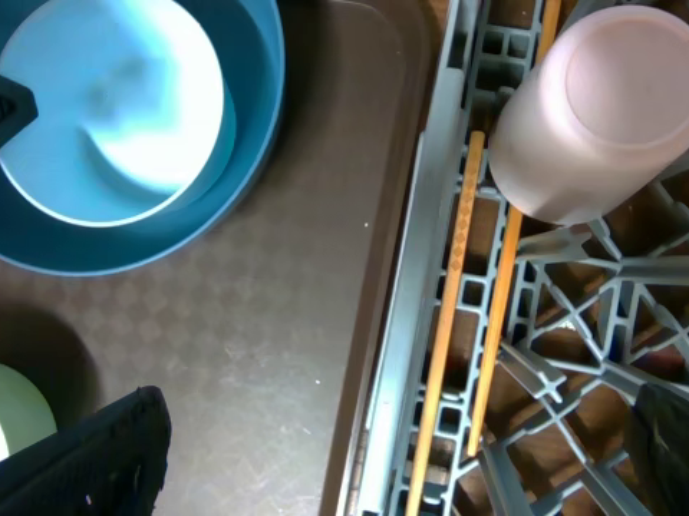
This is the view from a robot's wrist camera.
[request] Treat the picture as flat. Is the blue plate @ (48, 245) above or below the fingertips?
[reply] In the picture, the blue plate @ (48, 245) is above the fingertips.
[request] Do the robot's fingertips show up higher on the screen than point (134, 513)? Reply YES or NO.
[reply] YES.
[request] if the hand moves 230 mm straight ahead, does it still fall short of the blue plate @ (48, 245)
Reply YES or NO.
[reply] NO
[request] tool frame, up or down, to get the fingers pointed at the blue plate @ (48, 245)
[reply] It's down in the gripper's frame.
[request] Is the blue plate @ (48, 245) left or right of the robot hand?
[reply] I'd say left.
